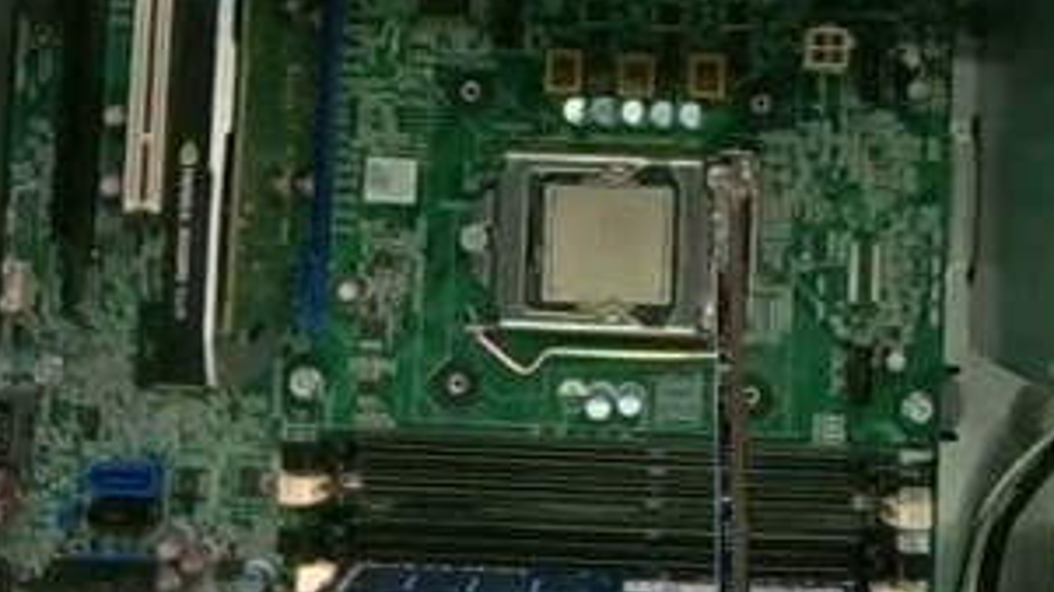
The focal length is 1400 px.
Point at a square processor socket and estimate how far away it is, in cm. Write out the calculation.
Pixel: (600, 236)
Endpoints: (600, 329), (606, 157)
Span in the image = √((606 − 600)² + (329 − 157)²) = 172 px
True span ≈ 4.3 cm
Distance = focal length × true span ÷ span in the image = 1400 × 4.3 ÷ 172 = 35.0 cm
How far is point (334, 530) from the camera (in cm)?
33.9
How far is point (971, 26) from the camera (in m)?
0.36
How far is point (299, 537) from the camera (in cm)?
33.4
